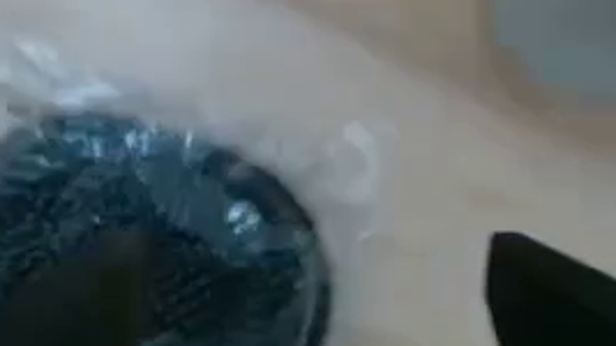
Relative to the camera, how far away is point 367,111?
0.691 feet

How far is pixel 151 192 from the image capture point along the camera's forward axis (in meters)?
0.19

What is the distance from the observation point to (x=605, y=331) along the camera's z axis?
79 mm

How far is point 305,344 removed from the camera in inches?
7.88

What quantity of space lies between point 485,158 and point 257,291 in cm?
7.5

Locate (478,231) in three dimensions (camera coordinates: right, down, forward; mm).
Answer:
(47, 16, 214)

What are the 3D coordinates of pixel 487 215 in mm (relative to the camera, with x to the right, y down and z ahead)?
(50, 12, 215)

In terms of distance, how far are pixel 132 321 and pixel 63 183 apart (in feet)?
0.34

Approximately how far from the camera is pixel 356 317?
0.20 m

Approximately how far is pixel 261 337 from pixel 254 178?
42 mm

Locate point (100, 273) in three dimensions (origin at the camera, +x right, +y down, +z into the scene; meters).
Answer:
(-0.024, 0.012, 0.086)

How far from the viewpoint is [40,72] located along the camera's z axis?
19.3cm

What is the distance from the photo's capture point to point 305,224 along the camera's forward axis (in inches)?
7.97

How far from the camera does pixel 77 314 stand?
2.96 inches

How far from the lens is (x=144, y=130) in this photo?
7.73 inches

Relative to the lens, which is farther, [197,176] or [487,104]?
[487,104]

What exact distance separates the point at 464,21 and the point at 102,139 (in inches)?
4.26

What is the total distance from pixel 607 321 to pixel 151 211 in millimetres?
135
